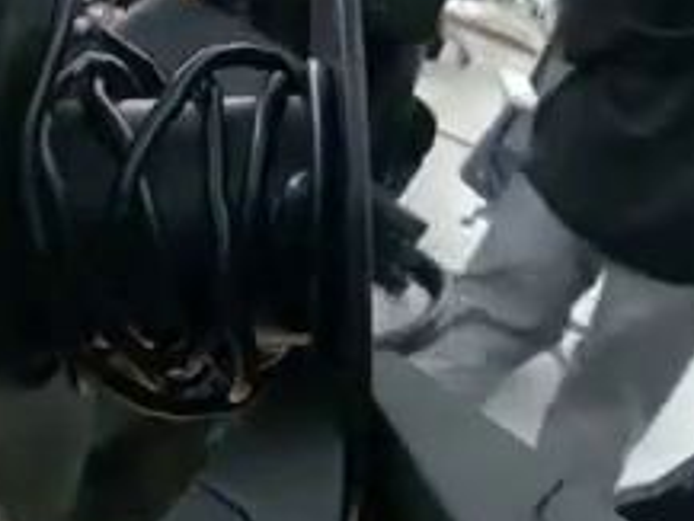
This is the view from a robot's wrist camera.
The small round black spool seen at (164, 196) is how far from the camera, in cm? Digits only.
11
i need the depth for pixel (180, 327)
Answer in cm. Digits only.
11
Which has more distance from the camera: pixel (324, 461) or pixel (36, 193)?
pixel (36, 193)
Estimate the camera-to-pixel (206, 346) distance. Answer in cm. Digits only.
11
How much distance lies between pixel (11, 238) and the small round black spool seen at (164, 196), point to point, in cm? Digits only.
2
